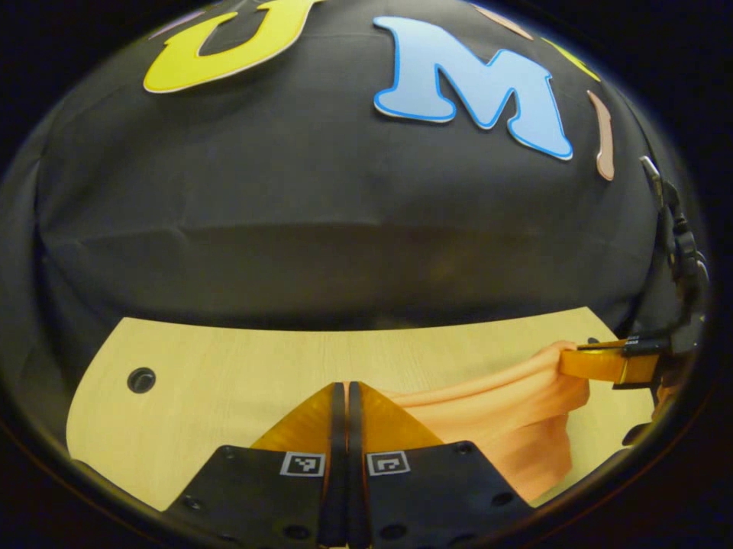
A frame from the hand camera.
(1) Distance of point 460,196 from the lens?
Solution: 34.3 cm
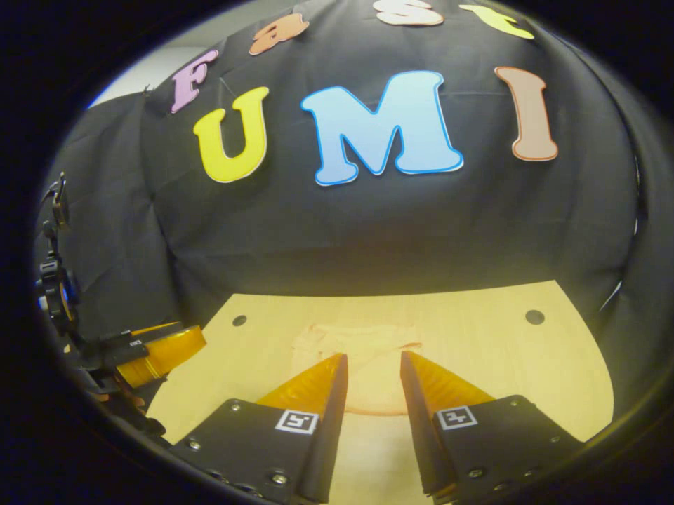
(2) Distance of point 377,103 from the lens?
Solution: 41.4 cm
